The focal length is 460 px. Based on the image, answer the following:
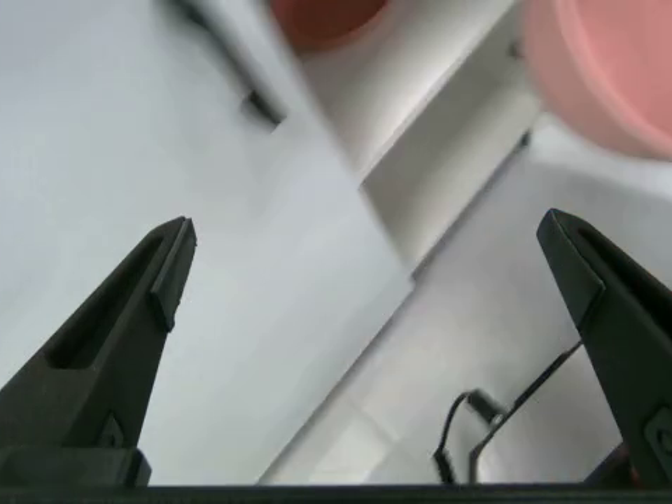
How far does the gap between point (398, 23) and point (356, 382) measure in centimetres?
55.7

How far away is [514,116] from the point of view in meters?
0.769

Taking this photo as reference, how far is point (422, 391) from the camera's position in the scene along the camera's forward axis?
2.509 feet

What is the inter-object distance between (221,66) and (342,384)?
63.5cm

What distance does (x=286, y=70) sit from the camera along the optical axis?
12.50 inches

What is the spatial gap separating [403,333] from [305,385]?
0.264 m

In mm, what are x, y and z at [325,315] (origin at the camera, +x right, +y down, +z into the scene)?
(-12, 74, 538)

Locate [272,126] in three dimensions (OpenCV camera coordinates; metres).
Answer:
(-0.045, -0.089, 0.334)

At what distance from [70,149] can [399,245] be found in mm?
556

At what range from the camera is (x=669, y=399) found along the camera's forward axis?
82mm

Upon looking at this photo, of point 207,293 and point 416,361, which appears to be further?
point 416,361

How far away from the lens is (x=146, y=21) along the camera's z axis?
23.6cm

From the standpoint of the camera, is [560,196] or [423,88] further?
[560,196]

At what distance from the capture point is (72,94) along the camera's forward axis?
229mm

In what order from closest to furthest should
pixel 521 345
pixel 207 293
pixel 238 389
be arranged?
pixel 207 293 < pixel 238 389 < pixel 521 345

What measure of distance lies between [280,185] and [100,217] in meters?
0.140

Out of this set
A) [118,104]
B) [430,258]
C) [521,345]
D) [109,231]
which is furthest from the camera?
[430,258]

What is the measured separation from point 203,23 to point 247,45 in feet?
0.141

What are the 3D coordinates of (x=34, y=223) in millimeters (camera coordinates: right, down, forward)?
(-161, -15, 250)

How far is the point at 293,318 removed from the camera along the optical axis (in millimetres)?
489

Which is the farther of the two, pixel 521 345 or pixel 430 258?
pixel 430 258

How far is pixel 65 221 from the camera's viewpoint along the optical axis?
261 mm

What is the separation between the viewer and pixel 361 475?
2.435 ft
